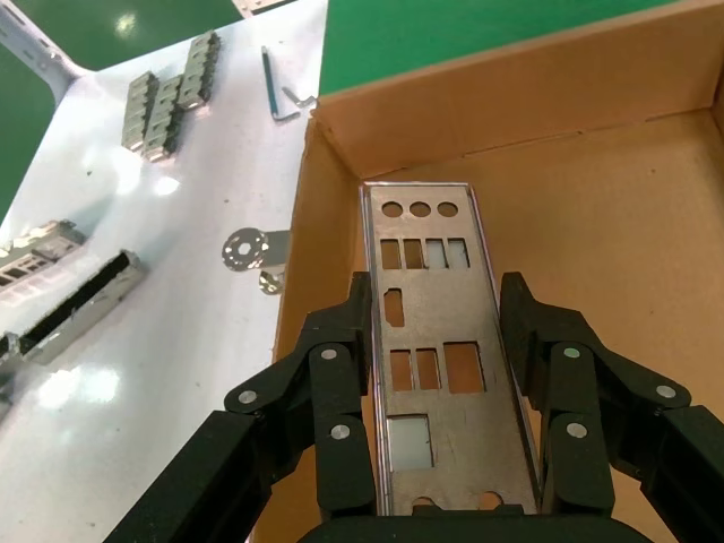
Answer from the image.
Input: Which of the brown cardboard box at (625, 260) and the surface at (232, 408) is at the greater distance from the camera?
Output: the brown cardboard box at (625, 260)
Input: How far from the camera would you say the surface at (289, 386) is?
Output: 11.3 centimetres
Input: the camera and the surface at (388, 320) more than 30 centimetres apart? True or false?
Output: false
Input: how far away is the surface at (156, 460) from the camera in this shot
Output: 38.0 centimetres
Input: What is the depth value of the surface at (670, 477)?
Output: 9.5 centimetres
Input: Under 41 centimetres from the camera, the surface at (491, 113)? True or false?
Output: true
